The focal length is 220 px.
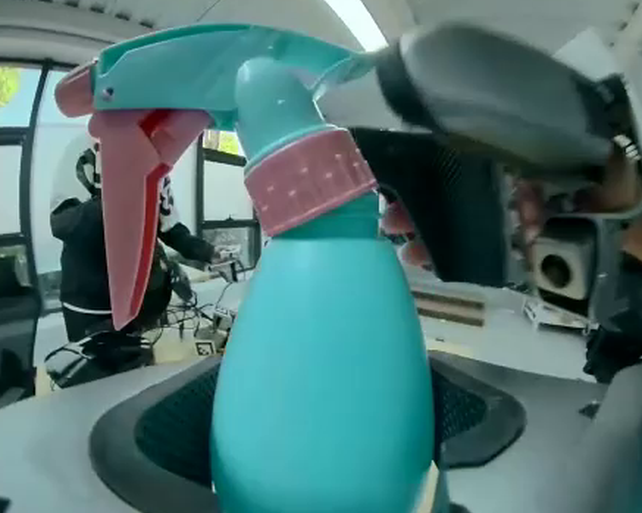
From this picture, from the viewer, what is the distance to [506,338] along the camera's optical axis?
6.256 ft

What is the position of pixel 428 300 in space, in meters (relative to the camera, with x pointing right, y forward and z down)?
(1.408, 2.744, 0.585)

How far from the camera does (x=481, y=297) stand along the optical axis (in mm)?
2696

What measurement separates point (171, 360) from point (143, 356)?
143 mm

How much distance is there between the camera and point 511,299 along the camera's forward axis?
8.189 feet

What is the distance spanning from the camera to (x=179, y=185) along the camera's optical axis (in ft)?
6.807

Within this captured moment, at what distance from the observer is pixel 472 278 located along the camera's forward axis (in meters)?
0.106

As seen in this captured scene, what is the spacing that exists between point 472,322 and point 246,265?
3.052 metres

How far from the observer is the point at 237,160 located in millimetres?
2619

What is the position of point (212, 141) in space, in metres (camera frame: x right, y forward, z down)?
(-1.304, 2.299, -1.380)

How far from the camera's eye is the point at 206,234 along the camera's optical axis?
2.488m

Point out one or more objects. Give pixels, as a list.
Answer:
- pink collar (306, 180)

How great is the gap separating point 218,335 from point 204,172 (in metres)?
2.336

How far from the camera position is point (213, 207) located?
2484mm
